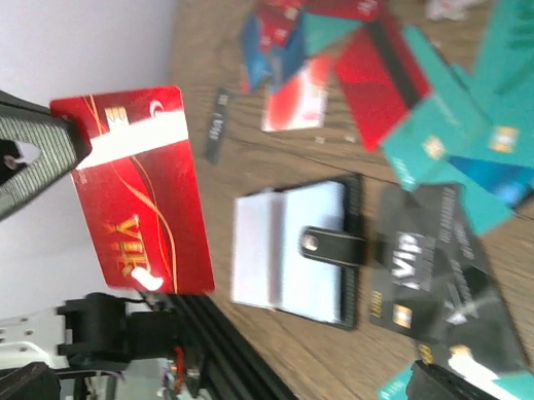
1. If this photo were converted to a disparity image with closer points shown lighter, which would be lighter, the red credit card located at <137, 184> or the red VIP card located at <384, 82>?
the red credit card
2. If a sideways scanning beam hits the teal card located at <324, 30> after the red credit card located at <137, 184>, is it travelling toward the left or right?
right
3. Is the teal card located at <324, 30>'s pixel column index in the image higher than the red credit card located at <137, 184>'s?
yes
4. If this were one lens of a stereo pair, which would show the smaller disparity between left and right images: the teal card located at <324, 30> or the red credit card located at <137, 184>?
the teal card
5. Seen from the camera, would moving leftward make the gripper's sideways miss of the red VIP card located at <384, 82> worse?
yes
